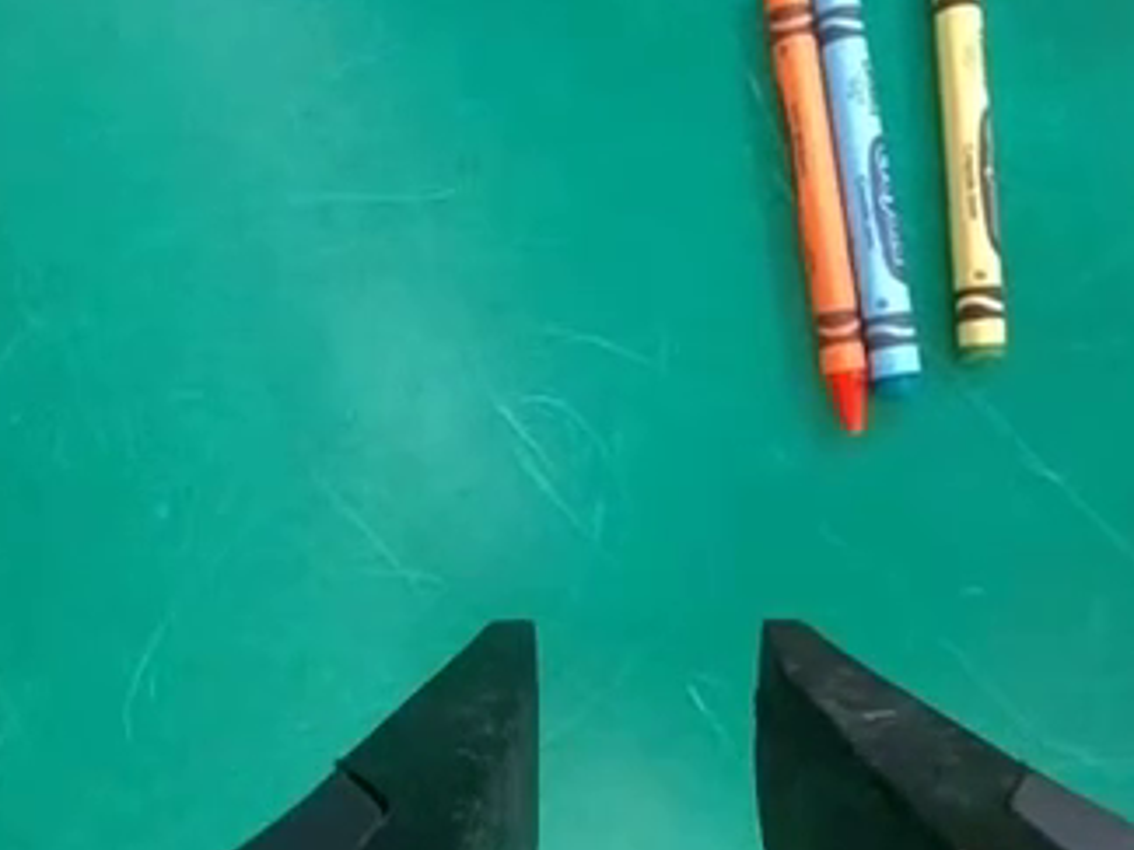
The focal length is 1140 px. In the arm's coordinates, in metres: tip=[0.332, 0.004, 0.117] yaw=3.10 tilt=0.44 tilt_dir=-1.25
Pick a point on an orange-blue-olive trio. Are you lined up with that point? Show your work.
Orange-blue-olive trio: at (866, 131)
Where the gripper would land: (712, 613)
Gap right in the image ≈ 0.030 m
Gap up in the image ≈ 0.092 m
Image right, in the arm's axes = (cos(yaw), sin(yaw)) = (cos(3.10), sin(3.10)) = (-0.999, 0.042)
Image up, in the arm's axes = (-sin(yaw), cos(yaw)) = (-0.042, -0.999)
Move = gap right · image right + gap up · image up = 0.030 · (-0.999, 0.042) + 0.092 · (-0.042, -0.999) = (-0.034, -0.091) m
Target = tip + move = (0.332, 0.004) + (-0.034, -0.091) = (0.298, -0.087) m
Length of the move = √((-0.034)² + (-0.091)²) = 0.097 m
Lined up (within 0.02 m)? 0.097 ≥ 0.02, so no
